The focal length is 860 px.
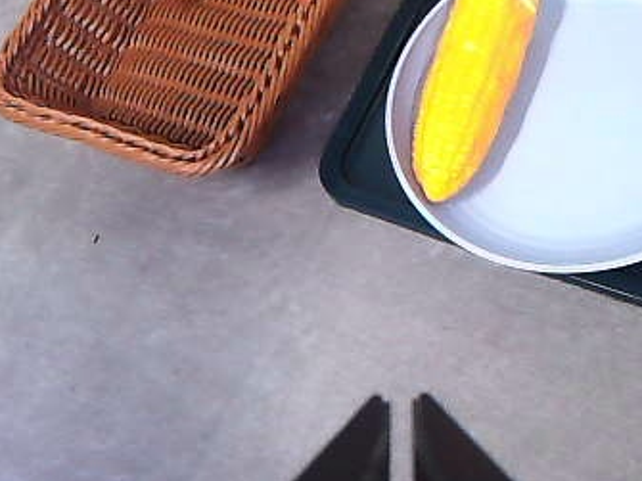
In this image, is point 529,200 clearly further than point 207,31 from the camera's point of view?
No

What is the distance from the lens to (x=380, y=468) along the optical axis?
9.9 centimetres

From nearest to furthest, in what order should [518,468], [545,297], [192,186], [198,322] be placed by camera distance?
[518,468] < [545,297] < [198,322] < [192,186]

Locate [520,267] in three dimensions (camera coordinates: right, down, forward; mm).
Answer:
(95, 13, 406)

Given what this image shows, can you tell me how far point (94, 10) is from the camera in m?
0.56

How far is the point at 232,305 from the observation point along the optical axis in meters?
0.48

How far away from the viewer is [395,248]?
18.16 inches

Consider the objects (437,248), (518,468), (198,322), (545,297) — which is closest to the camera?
(518,468)

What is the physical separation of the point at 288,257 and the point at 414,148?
0.320ft

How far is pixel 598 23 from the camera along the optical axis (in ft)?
1.51

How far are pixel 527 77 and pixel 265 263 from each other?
178mm

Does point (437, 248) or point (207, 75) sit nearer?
point (437, 248)

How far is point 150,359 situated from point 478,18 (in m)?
0.26

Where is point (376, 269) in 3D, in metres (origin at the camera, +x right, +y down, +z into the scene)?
(0.030, 0.015, 0.461)

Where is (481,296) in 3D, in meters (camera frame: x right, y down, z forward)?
(0.081, 0.028, 0.432)

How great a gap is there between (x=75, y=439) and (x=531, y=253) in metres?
0.26

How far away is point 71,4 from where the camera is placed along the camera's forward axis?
55.2cm

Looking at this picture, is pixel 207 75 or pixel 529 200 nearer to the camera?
pixel 529 200

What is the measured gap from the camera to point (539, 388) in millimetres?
403

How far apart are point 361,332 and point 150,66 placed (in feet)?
0.78

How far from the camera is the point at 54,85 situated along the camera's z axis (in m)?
0.55

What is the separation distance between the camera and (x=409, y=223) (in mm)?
459

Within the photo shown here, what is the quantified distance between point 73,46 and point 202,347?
216 millimetres
